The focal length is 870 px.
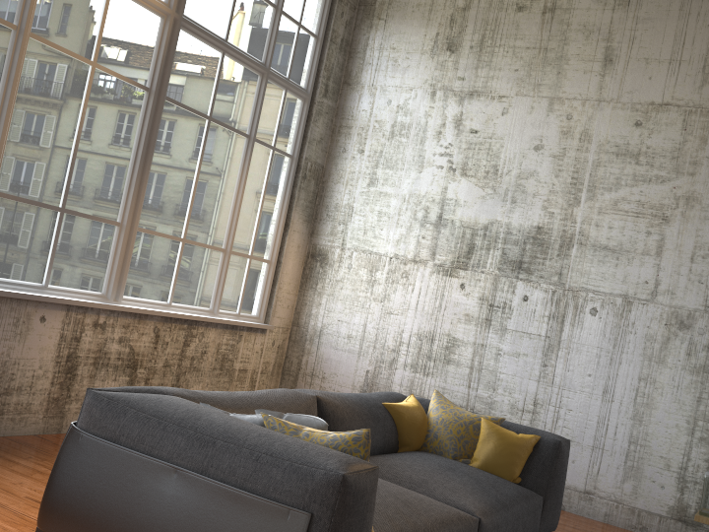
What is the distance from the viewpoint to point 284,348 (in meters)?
8.74

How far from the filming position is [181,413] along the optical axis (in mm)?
3248

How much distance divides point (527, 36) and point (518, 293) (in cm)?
236

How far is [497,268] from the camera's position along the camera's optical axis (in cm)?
790

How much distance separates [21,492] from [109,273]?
2.21m

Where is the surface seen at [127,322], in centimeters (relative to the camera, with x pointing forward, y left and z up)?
(666, 174, -44)

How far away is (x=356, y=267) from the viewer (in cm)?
854

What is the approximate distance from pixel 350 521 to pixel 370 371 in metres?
5.48

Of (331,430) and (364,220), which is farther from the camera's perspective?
(364,220)

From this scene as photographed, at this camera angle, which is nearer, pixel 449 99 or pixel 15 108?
pixel 15 108

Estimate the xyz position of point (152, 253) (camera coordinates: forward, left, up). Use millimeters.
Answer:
(6893, 1606, 98)

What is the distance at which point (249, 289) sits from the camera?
26.8 feet

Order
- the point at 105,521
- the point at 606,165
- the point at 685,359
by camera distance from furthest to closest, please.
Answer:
1. the point at 606,165
2. the point at 685,359
3. the point at 105,521

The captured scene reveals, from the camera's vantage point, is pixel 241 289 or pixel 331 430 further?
pixel 241 289

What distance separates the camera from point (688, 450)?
700 cm

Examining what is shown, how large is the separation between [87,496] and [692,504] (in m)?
5.31

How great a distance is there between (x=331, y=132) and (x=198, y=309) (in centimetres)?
247

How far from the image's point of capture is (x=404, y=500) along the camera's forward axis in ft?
12.4

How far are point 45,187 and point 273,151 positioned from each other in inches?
106

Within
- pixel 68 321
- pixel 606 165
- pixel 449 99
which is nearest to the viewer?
pixel 68 321

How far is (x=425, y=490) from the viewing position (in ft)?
14.0

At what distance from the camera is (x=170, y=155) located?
6902mm

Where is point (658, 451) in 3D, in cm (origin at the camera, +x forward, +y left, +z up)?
(710, -245, -150)
